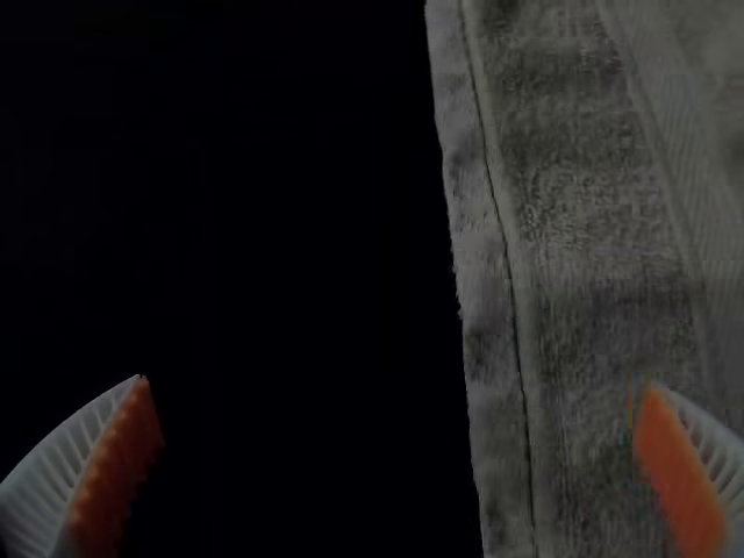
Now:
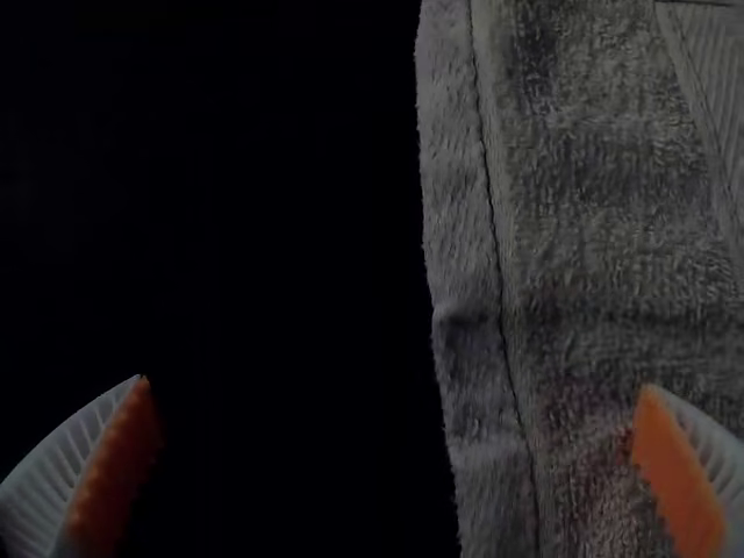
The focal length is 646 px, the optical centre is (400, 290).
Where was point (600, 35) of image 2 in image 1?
out of view
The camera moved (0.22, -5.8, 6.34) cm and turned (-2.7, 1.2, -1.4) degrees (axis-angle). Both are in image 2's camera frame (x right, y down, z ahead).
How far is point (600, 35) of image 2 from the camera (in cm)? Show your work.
Match in image 1: out of view, so can't triangulate
Depth: about 14.5 cm
